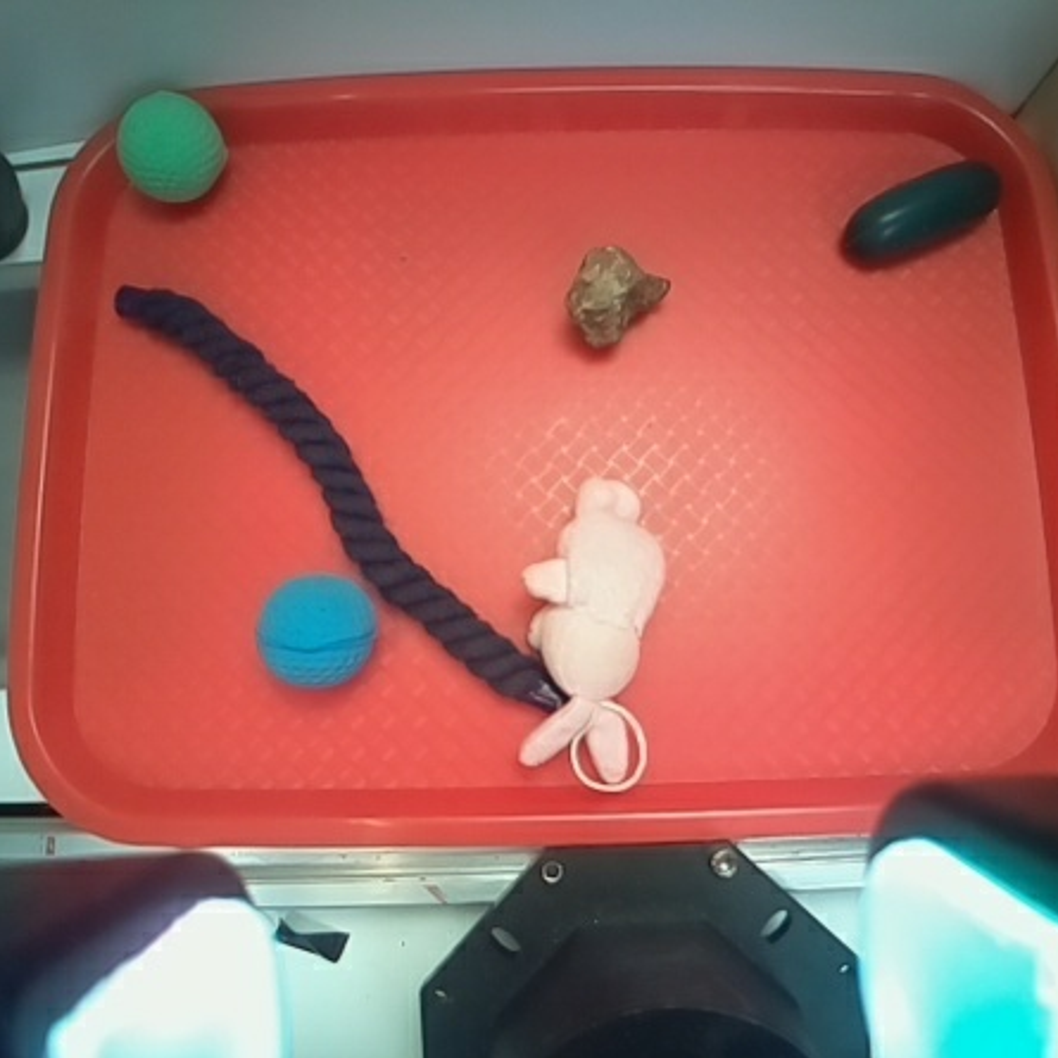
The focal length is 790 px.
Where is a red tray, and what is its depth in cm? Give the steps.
Location: (859, 595)
Edges: (562, 69), (568, 842)
Span in pixels = √((568 - 562)² + (842 - 69)²) = 773 px
True span ≈ 29.8 cm
Depth = focal length × true span / span in pixels = 790 × 29.8 / 773 = 30.5 cm
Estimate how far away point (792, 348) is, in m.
0.308
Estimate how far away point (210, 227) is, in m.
0.307
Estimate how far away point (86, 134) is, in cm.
31.4
